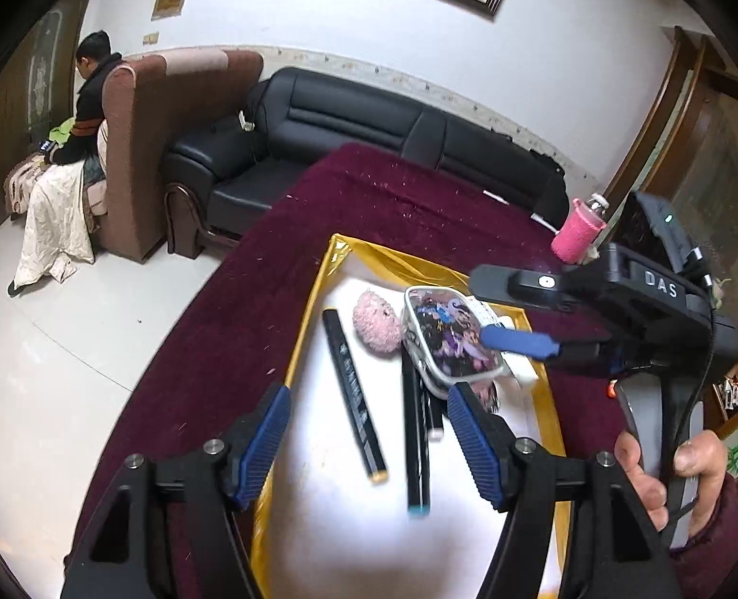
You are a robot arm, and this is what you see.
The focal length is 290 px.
- the point at x=492, y=203 depth value: 64.6 cm.
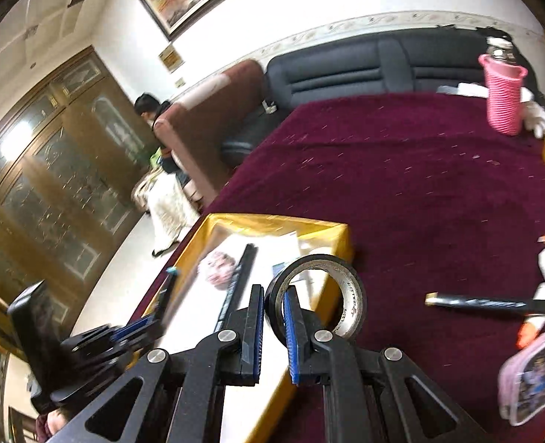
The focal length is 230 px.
- the point at x=227, y=357 depth value: 7.0 cm.
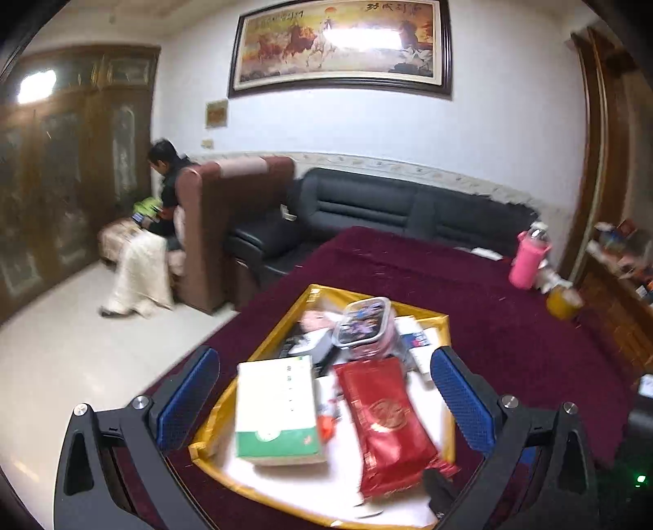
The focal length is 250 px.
- the point at x=431, y=172 depth value: 154.9 cm.
